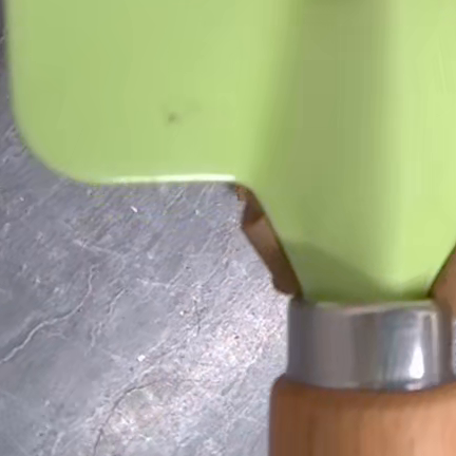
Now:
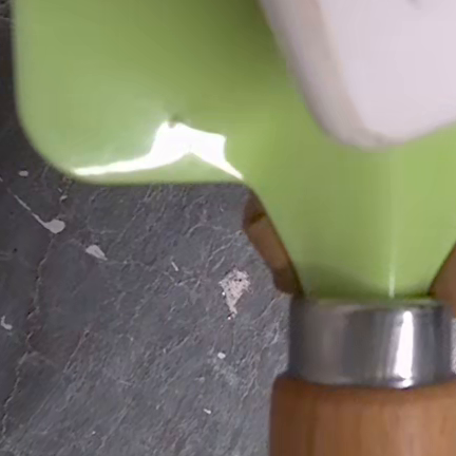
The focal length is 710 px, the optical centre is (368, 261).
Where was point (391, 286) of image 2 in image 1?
moved
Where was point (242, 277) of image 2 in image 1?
hidden
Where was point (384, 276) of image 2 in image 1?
moved
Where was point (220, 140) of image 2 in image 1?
moved
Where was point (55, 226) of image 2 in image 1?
out of view
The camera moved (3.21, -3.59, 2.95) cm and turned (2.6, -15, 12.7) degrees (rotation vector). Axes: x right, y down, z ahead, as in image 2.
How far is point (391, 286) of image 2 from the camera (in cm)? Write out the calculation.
In image 1: it moved, so can't triangulate
Depth by eye: about 7.3 cm
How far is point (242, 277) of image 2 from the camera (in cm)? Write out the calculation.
In image 1: hidden, so can't triangulate
Depth by eye: about 20.2 cm
